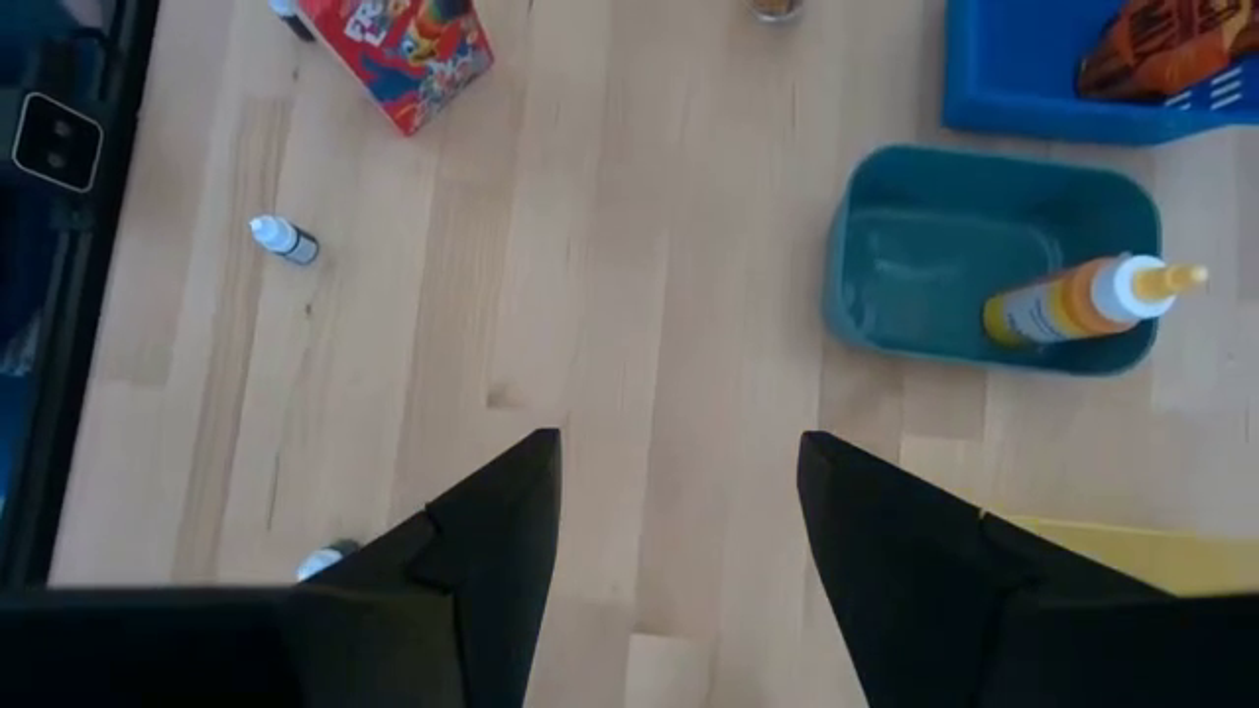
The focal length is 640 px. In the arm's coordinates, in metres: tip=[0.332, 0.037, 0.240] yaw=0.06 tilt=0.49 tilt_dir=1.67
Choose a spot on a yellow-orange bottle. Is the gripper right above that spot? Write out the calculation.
Yellow-orange bottle: at (1082, 305)
Where the gripper would land: (656, 445)
Gap right in the picture ≈ 0.192 m
Gap up in the picture ≈ 0.064 m
Picture right, in the arm's axes = (cos(yaw), sin(yaw)) = (cos(0.06), sin(0.06)) = (0.998, 0.060)
Picture up, in the arm's axes = (-sin(yaw), cos(yaw)) = (-0.060, 0.998)
Move = gap right * picture right + gap up * picture up = 0.192 * (0.998, 0.060) + 0.064 * (-0.060, 0.998) = (0.188, 0.075) m
Goal = tip + move = (0.332, 0.037) + (0.188, 0.075) = (0.520, 0.112) m
Distance to move = sqrt(0.188^2 + 0.075^2) = 0.202 m
Lined up (within 0.02 m)? 0.202 >= 0.02, so no
